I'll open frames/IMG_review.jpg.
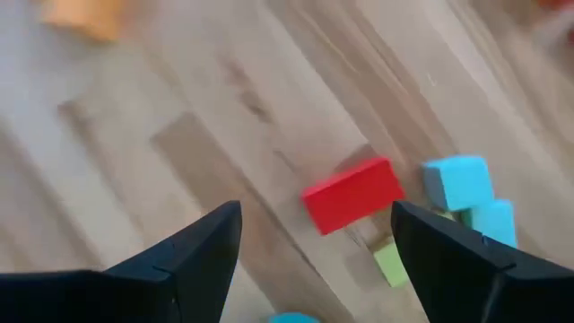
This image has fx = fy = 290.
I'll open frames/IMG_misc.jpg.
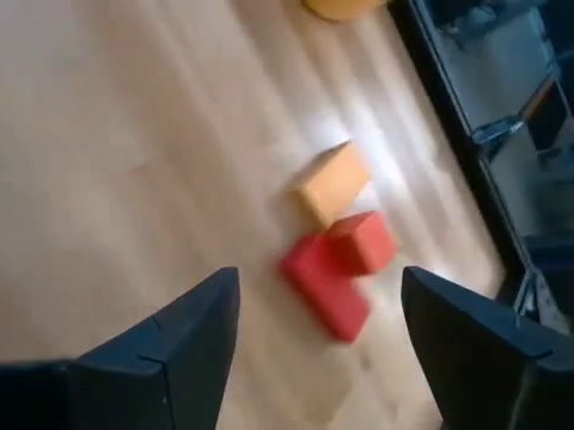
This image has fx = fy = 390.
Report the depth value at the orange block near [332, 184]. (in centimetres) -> 23.0 cm
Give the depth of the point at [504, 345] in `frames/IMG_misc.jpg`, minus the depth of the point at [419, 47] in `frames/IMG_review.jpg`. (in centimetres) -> -13.9 cm
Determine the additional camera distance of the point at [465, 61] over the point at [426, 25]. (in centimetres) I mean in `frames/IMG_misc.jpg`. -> 251.2 cm
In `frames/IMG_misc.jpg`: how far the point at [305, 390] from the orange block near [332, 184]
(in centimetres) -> 11.5 cm
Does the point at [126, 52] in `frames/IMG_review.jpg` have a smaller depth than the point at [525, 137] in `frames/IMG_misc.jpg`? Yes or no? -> yes
